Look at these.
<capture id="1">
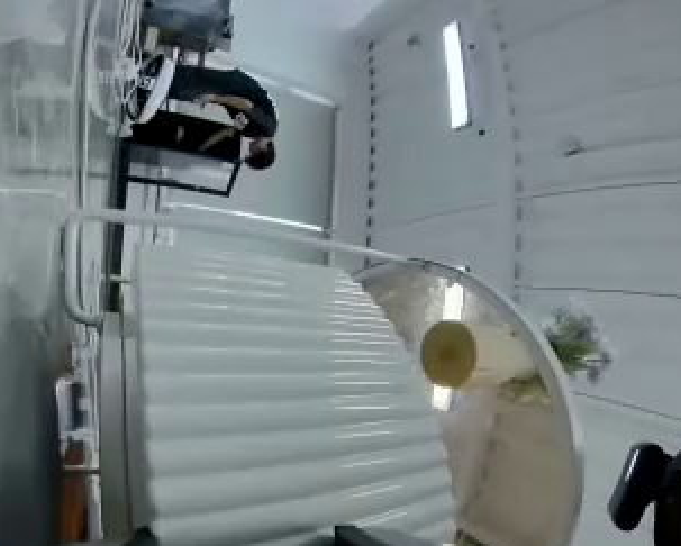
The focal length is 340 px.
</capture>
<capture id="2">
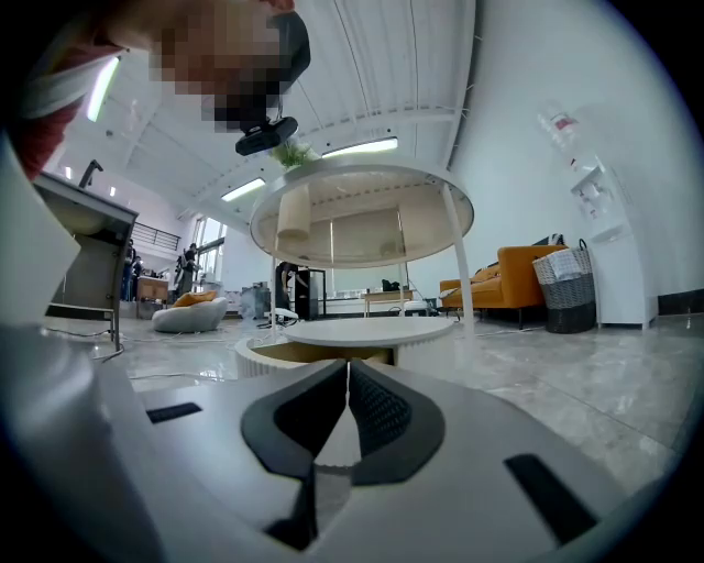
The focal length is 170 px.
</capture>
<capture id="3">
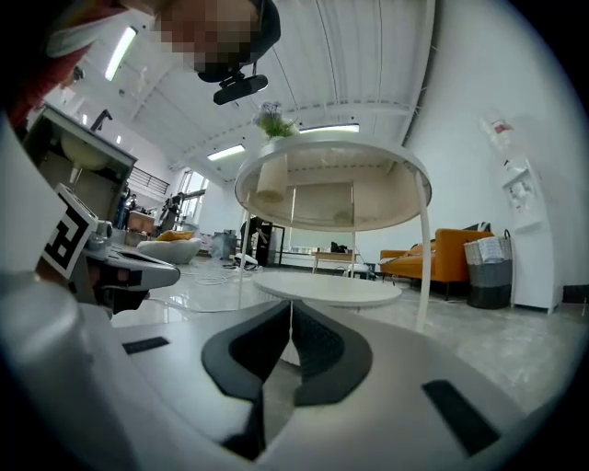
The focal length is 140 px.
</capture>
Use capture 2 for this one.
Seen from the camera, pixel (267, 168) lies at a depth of 2.58 metres.
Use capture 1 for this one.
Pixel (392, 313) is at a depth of 0.51 metres.
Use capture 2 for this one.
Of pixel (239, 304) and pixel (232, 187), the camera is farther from pixel (239, 304).
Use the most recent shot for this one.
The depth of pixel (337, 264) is 3.27 metres.
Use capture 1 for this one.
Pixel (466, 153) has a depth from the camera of 3.32 metres.
